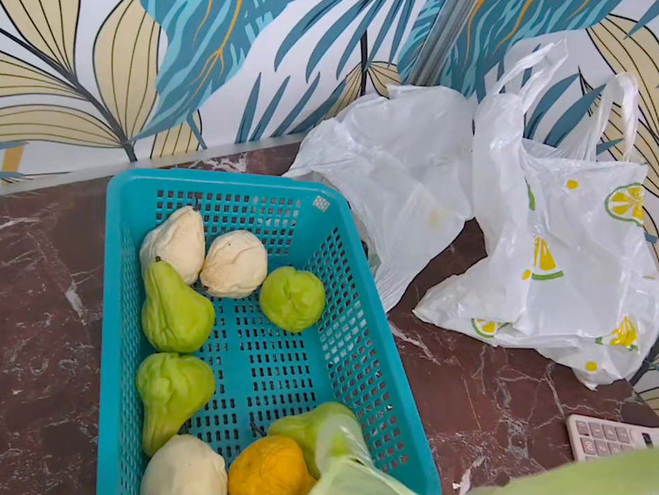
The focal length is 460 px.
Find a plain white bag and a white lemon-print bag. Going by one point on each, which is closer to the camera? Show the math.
Plain white bag: at (391, 151), depth ≈ 64.6 cm
White lemon-print bag: at (560, 292), depth ≈ 55.2 cm
Compare the depths: 55.2 < 64.6
Closer: white lemon-print bag
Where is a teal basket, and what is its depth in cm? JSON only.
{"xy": [281, 372], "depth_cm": 51.3}
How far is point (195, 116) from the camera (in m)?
0.666
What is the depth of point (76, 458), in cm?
41.3
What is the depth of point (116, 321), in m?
0.382
